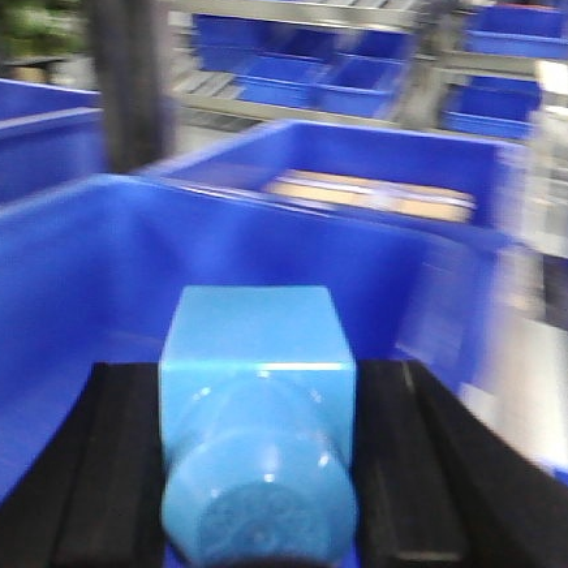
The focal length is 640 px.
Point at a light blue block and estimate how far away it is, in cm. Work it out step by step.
Position in the image: (257, 387)
Edges: (160, 426), (353, 426)
Span in pixels = 353 - 160 = 193 px
Physical span ~ 3.0 cm
Distance from the camera = focal length * physical span / span in pixels = 640 * 3.0 / 193 = 9.9 cm
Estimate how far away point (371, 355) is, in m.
0.540
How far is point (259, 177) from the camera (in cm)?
85.8
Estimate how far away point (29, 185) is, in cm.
79.5
